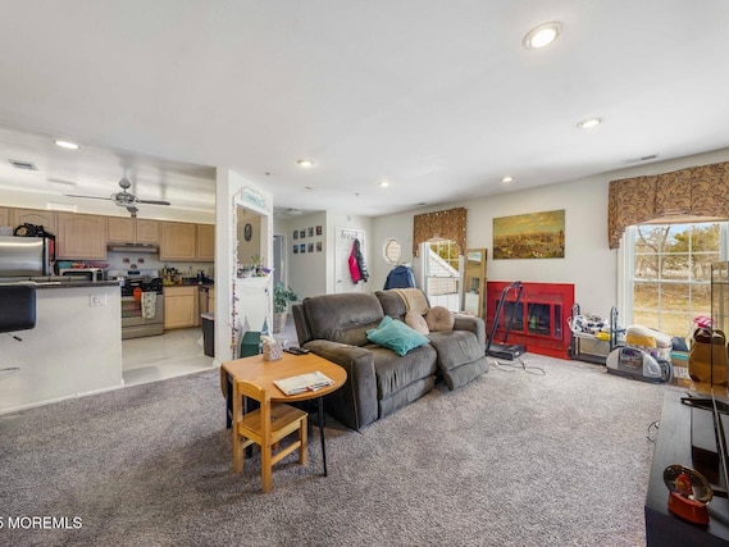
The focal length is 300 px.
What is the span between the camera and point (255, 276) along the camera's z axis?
4.24 meters

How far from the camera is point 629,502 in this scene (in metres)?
1.53

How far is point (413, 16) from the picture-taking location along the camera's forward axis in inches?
55.7

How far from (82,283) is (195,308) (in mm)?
3199

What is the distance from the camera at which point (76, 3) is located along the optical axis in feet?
4.47

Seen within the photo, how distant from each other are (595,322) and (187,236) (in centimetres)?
700

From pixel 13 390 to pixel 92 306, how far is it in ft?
2.74

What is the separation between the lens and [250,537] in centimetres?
134

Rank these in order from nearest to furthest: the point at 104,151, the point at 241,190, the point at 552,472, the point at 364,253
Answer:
the point at 552,472, the point at 104,151, the point at 241,190, the point at 364,253

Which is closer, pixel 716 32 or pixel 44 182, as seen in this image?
pixel 716 32

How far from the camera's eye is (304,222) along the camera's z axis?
267 inches

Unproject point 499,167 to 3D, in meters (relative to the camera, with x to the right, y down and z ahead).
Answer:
(1.62, -1.27, 3.53)

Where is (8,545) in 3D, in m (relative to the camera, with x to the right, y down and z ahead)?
(-1.59, 1.21, 1.33)

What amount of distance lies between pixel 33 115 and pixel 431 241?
5.37 meters

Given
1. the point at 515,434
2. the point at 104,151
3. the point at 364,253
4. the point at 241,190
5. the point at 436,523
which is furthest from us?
the point at 364,253

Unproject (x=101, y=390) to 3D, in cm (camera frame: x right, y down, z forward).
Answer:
(-258, 115, 292)

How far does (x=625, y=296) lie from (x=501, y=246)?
1677mm

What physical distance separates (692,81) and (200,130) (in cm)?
364

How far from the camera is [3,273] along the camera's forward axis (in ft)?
11.1

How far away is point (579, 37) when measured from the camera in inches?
61.0

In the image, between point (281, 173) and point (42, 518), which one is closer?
point (42, 518)

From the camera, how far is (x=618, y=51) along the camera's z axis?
1.64 meters
